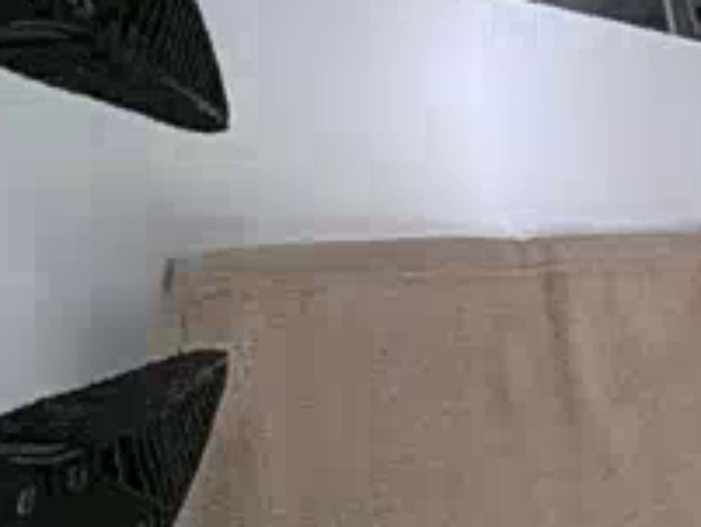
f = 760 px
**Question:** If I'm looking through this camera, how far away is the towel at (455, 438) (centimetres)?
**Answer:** 30 cm from the camera.

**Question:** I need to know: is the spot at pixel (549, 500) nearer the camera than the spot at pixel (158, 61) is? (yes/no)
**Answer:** No.

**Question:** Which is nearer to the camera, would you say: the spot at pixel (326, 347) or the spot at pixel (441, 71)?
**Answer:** I'd say the spot at pixel (326, 347).

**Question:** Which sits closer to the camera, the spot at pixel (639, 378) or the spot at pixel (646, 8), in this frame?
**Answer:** The closer one is the spot at pixel (639, 378).

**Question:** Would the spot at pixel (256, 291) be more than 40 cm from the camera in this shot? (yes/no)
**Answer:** No.

